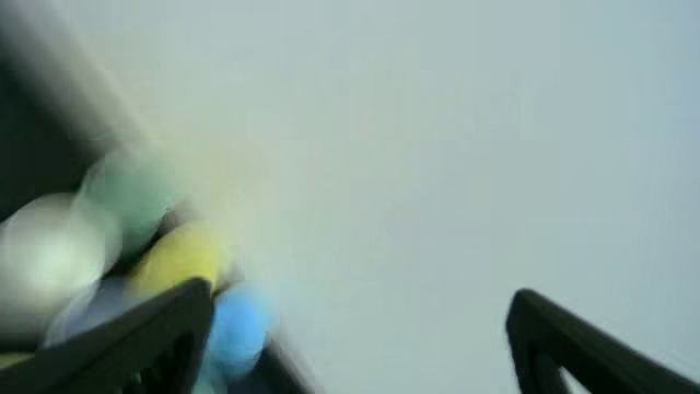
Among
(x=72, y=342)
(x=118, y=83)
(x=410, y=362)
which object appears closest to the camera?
(x=72, y=342)

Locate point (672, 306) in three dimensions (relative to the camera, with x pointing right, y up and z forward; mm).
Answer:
(427, -141, 455)

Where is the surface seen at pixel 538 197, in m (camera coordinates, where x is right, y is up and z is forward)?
(0.239, 0.001, 0.429)

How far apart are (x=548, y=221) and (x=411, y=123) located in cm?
21.0

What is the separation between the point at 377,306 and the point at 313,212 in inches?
5.40

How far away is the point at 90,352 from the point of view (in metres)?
0.063

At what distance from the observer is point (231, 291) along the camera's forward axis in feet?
1.329

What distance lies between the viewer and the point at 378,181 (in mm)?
410

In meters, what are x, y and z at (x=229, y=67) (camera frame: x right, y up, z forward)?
(-0.123, 0.142, 0.385)

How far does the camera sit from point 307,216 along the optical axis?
1.337 feet

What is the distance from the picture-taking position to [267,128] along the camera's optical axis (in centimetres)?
39.4

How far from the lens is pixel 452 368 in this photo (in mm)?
437

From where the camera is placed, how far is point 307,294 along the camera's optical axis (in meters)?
0.415

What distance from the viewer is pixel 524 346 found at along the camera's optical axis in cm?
9.8

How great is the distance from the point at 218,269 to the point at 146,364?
0.335 m

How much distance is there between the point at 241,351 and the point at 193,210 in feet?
0.560

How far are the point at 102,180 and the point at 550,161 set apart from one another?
530mm

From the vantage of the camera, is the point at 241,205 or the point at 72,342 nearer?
the point at 72,342

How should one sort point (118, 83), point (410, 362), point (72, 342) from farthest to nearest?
point (410, 362) > point (118, 83) > point (72, 342)

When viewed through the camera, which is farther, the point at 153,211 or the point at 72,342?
the point at 153,211

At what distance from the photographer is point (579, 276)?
443 mm

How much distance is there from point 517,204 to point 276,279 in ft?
0.992
